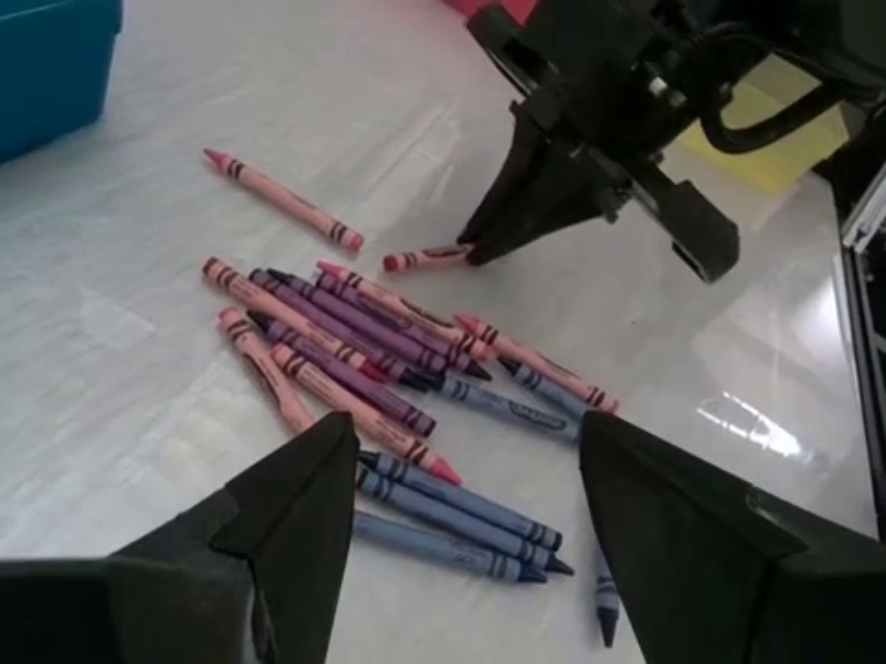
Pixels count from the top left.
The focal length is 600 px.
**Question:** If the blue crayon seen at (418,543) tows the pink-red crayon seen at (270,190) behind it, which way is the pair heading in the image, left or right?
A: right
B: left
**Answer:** A: right

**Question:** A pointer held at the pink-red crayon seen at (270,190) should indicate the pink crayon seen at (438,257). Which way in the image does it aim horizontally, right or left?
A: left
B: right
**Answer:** B: right

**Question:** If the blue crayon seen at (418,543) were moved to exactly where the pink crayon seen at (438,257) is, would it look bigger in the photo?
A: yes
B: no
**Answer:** B: no

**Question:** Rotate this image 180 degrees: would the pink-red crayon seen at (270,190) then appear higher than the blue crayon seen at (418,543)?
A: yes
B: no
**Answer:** B: no

